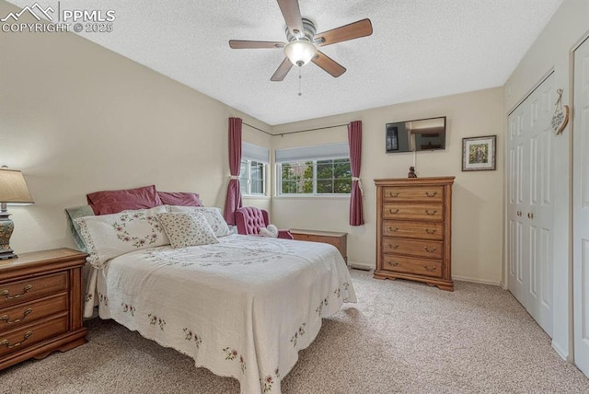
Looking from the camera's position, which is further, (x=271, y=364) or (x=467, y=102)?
(x=467, y=102)

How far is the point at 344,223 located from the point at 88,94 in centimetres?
364

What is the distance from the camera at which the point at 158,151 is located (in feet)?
9.36

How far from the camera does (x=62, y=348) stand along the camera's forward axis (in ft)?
5.81

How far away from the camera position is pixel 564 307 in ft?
5.74

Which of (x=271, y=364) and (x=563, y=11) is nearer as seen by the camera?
(x=271, y=364)

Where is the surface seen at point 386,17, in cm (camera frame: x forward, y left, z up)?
(196, -73, 143)

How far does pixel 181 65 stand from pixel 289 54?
145 cm

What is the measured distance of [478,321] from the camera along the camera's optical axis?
225 cm

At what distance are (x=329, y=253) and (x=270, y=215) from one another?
2.81m

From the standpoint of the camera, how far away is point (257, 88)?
3217 mm

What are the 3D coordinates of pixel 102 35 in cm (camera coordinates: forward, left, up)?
(219, 171, 144)

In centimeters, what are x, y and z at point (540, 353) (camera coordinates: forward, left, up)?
(179, -179, -113)

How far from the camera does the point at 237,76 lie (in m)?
2.90

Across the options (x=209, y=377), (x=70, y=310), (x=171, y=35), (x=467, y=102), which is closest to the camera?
(x=209, y=377)

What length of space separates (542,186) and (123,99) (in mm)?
4023

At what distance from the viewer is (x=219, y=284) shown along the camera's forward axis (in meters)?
1.40

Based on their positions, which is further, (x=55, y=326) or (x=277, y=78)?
(x=277, y=78)

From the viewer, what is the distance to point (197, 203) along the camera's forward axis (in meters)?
3.07

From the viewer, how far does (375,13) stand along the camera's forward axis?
192 centimetres

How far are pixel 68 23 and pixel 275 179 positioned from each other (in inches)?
132

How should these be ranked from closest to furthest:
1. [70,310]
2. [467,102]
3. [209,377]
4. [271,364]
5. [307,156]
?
1. [271,364]
2. [209,377]
3. [70,310]
4. [467,102]
5. [307,156]

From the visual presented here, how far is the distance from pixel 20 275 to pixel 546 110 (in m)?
4.09
